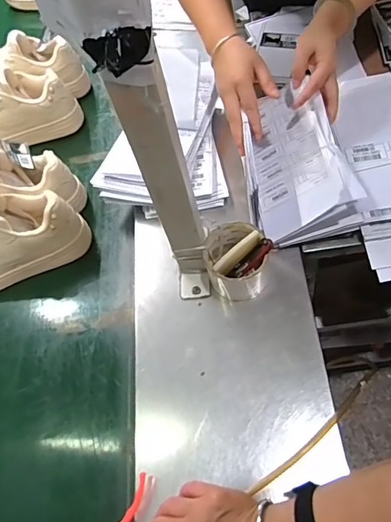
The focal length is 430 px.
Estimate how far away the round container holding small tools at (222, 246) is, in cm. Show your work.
Opposite edges: (235, 221), (235, 301)
Physical size ~ 10.5 cm
Size in the image = 301 - 221 = 80 px
Distance = focal length * physical size / size in the image = 430 * 10.5 / 80 = 56.4 cm
